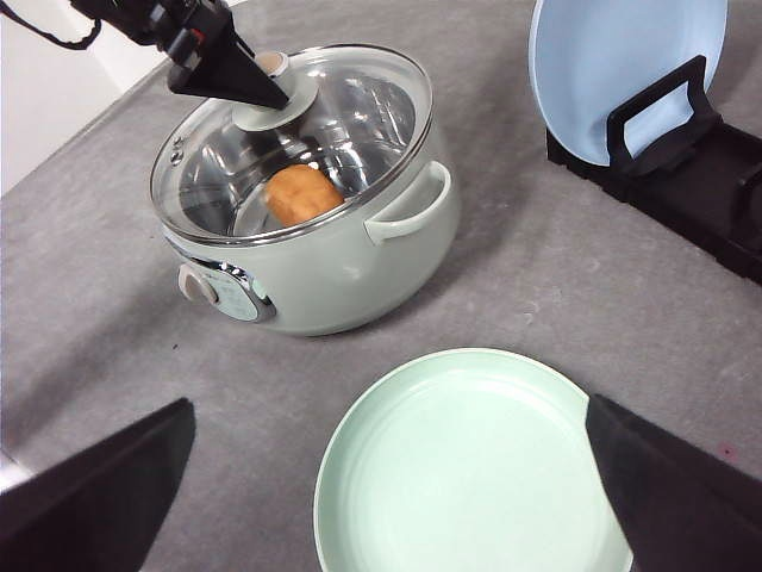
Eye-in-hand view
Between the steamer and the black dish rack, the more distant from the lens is the black dish rack.
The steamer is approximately 220 millimetres in width.
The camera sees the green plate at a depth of 364 millimetres.
